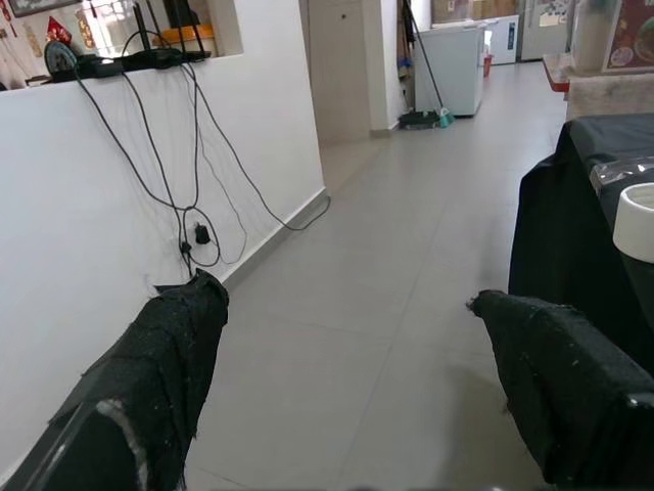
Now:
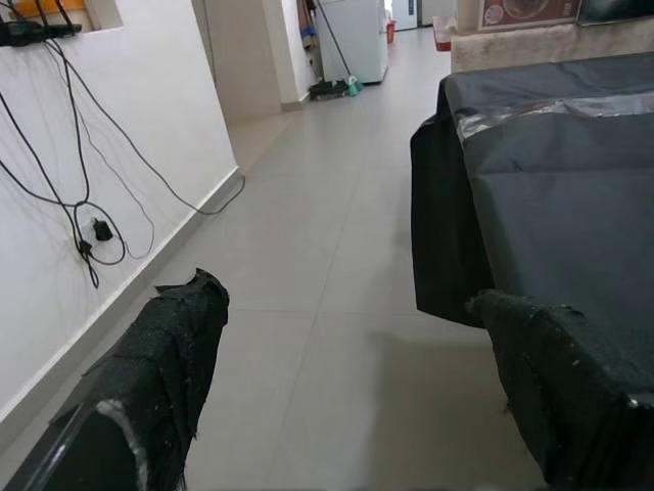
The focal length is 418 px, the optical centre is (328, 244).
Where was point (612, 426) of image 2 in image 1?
on the gripper
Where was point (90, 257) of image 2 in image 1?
[189, 257]
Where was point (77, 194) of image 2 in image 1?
[187, 200]
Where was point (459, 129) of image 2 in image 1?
[593, 175]
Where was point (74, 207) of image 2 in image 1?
[183, 210]
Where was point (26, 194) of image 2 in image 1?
[147, 195]
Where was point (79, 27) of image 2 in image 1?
[208, 53]
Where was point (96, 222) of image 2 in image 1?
[198, 226]
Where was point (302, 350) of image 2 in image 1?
[376, 375]
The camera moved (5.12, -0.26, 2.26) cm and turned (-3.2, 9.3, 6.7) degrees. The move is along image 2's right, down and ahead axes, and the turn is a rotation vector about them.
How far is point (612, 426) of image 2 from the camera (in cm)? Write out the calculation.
Same point in image 1: it moves with the camera, so can't triangulate
Depth ≈ 6.1 cm
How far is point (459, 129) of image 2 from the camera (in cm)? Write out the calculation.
Same point in image 1: (593, 175)
Lens distortion: small
Corrected for the turn = (593, 175) rotated by (3.2, -9.3, -6.7) degrees = (499, 133)
Disparity in x = 499 - 459 = 40 px
Pixels from centre = 499 - 328 = 171 px
Depth = (focal length * move right - pixels from centre * move ahead) / disparity = (418 * 5.12 - 171 * 2.26) / 40 = (2140.16 - 386.46) / 40 = 1753.7 / 40 = 43.8 cm
